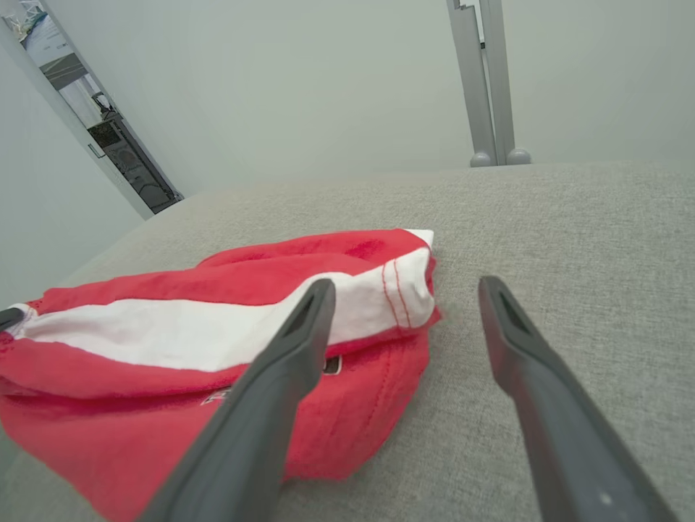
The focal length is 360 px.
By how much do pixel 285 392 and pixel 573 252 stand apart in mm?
182

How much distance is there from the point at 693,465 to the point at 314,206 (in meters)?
0.329

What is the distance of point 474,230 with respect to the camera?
237 millimetres

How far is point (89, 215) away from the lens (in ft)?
2.977

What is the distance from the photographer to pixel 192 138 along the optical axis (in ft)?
3.402

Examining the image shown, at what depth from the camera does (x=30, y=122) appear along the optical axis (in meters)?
0.808

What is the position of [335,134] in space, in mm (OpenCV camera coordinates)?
(-23, -271, 776)

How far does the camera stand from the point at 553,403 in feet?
0.210

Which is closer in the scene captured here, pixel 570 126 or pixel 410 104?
pixel 570 126

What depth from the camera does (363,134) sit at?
73.9 centimetres

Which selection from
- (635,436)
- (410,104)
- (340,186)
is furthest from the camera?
(410,104)

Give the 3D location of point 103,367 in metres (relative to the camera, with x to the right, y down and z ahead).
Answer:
(-0.125, 0.055, 0.198)

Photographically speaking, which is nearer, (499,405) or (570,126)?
(499,405)

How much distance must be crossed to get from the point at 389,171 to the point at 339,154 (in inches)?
4.82

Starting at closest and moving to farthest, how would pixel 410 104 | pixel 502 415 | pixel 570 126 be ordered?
pixel 502 415 < pixel 570 126 < pixel 410 104

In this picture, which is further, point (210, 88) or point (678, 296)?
point (210, 88)

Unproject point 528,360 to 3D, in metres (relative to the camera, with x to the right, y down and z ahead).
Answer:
(0.040, 0.022, 0.074)

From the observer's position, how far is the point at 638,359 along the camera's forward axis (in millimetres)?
130

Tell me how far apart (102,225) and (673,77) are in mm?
1158

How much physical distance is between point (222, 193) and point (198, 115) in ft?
1.760

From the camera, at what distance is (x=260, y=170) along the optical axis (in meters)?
0.979

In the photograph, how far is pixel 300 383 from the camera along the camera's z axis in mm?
83

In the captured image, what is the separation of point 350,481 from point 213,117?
0.967 metres
